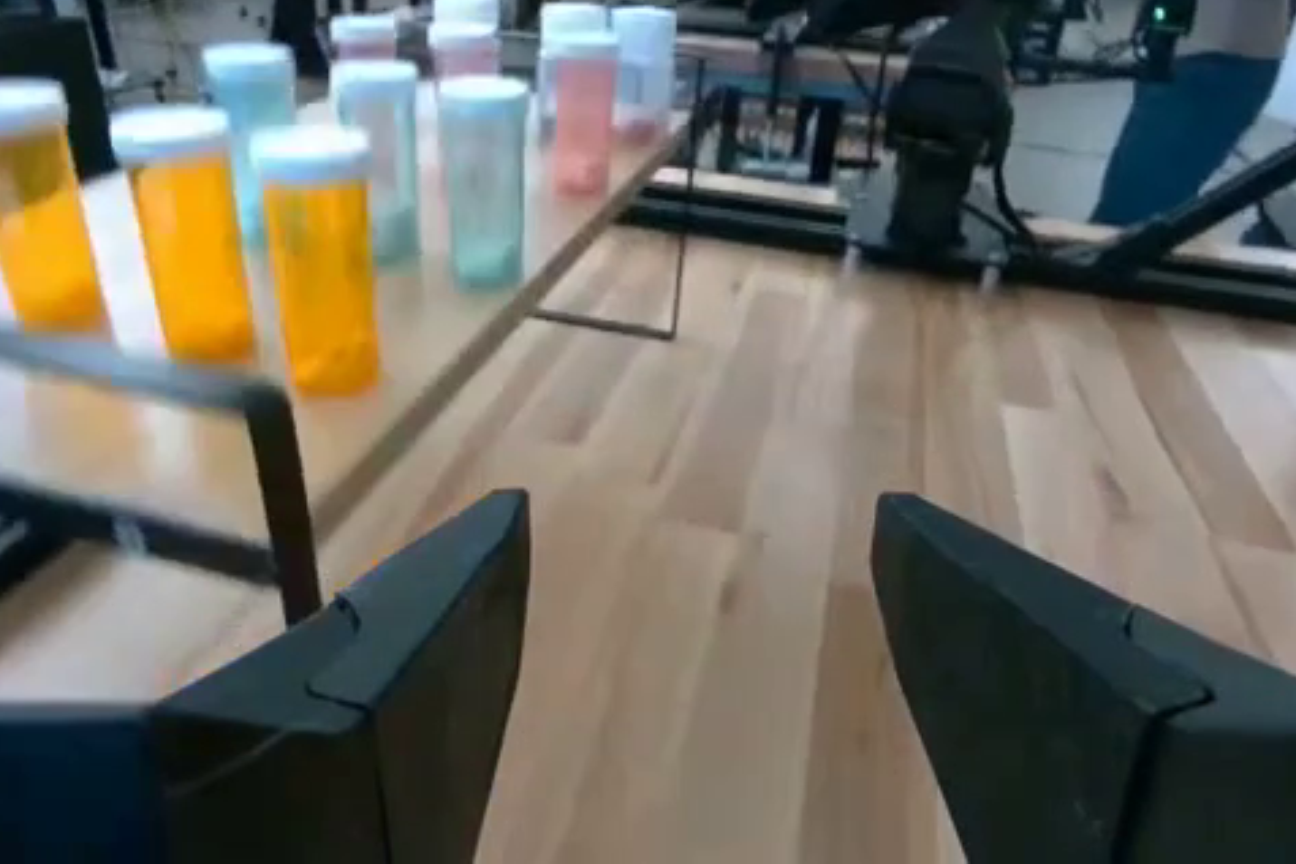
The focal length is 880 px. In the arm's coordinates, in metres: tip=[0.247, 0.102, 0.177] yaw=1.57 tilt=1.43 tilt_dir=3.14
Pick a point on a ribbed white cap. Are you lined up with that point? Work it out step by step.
Ribbed white cap: at (311, 153)
Spot straight below the gripper: below the image
Gap right in the image ≈ -0.085 m
Gap up in the image ≈ 0.112 m
Image right, in the arm's axes = (cos(yaw), sin(yaw)) = (cos(1.57), sin(1.57)) = (0.001, 1.000)
Image up, in the arm's axes = (-sin(yaw), cos(yaw)) = (-1.000, 0.001)
Move = gap right × image right + gap up × image up = -0.085 × (0.001, 1.000) + 0.112 × (-1.000, 0.001) = (-0.112, -0.085) m
New position = tip + move = (0.247, 0.102) + (-0.112, -0.085) = (0.135, 0.017) m
Length of the move = √((-0.112)² + (-0.085)²) = 0.141 m
Lined up (within 0.02 m)? 0.141 ≥ 0.02, so no
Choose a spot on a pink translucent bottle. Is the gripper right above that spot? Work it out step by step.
Pink translucent bottle: at (582, 52)
Spot straight below the gripper: below the image
Gap right in the image ≈ -0.034 m
Gap up in the image ≈ 0.281 m
Image right, in the arm's axes = (cos(yaw), sin(yaw)) = (cos(1.57), sin(1.57)) = (0.001, 1.000)
Image up, in the arm's axes = (-sin(yaw), cos(yaw)) = (-1.000, 0.001)
Move = gap right × image right + gap up × image up = -0.034 × (0.001, 1.000) + 0.281 × (-1.000, 0.001) = (-0.281, -0.034) m
New position = tip + move = (0.247, 0.102) + (-0.281, -0.034) = (-0.034, 0.068) m
Length of the move = √((-0.281)² + (-0.034)²) = 0.283 m
Lined up (within 0.02 m)? 0.283 ≥ 0.02, so no
